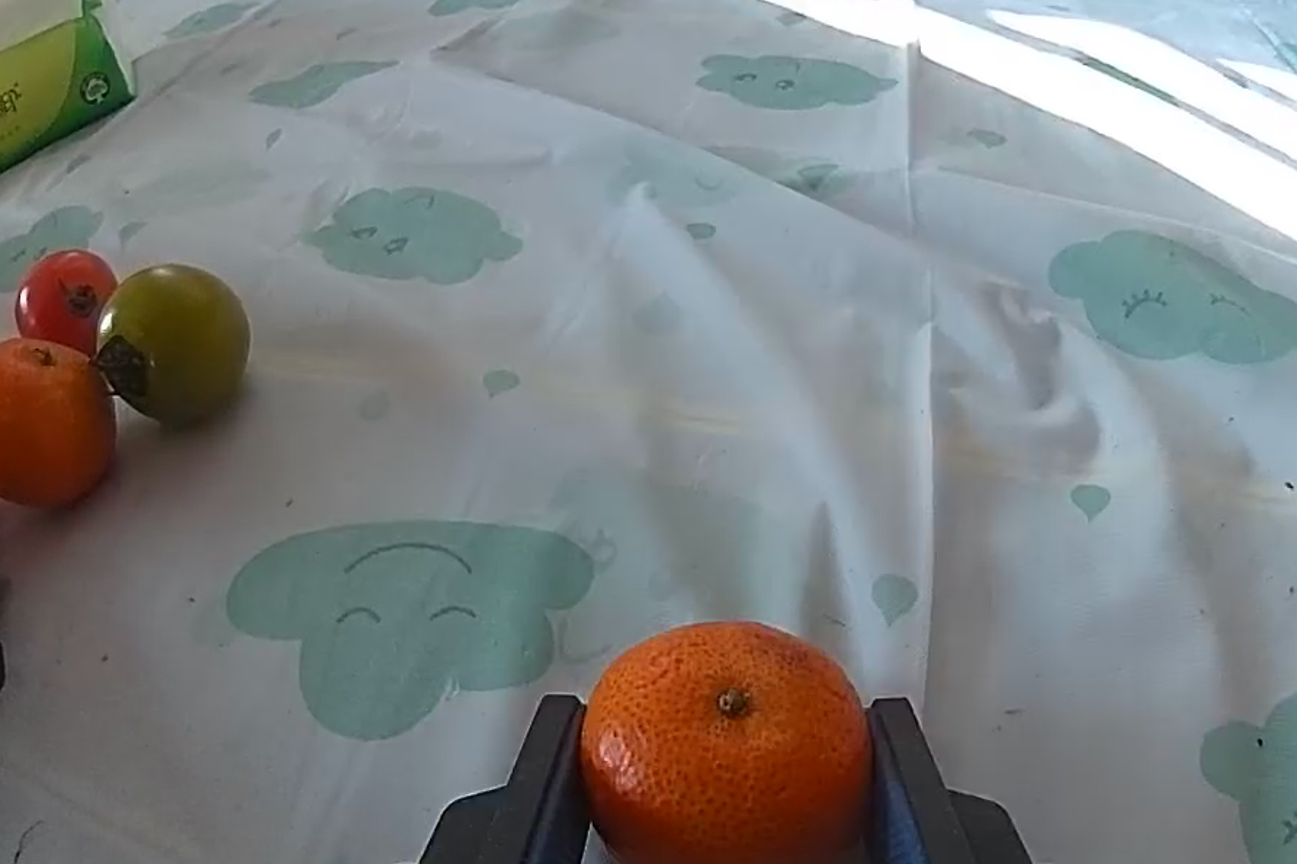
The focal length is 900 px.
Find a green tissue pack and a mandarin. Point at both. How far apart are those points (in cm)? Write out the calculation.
Green tissue pack: pixel (9, 73), depth ≈ 27.8 cm
Mandarin: pixel (719, 735), depth ≈ 10.0 cm
Gap across the image ≈ 39.3 cm
Depth gap = 27.8 − 10.0 = 17.8 cm
Distance = √(gap across the image² + depth gap²) = √(39.3² + 17.8²) = 43.1 cm
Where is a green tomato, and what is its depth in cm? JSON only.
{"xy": [172, 336], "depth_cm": 16.1}
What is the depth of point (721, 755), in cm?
9.9
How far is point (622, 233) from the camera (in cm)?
21.4
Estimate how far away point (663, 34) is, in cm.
30.7
